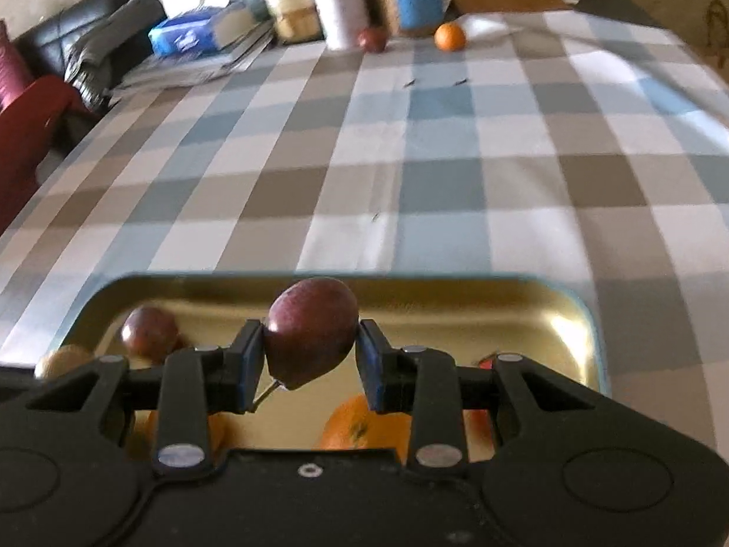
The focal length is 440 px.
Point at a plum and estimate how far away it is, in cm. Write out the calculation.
Position in the image: (309, 334)
Opposite edges: (288, 288), (330, 370)
Span in the image = √((330 − 288)² + (370 − 288)²) = 92 px
Physical span ≈ 2.8 cm
Depth = focal length × physical span ÷ span in the image = 440 × 2.8 ÷ 92 = 13.4 cm
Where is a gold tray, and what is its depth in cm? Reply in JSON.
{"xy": [472, 319], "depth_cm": 22.7}
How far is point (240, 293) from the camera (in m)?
0.271
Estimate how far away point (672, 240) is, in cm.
22.6
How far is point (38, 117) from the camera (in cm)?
62.4
